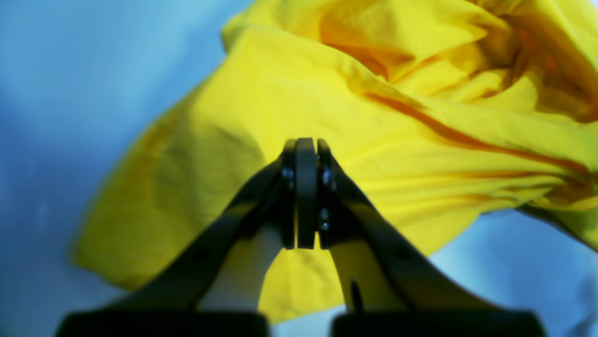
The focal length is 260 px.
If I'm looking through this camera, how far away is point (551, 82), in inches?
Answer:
8.3
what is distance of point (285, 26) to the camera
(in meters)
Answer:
0.207
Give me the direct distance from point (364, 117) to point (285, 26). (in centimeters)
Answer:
9.7
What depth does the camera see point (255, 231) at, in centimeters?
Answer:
7.7
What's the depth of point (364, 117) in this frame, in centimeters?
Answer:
20.1
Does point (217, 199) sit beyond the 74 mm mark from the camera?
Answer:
yes
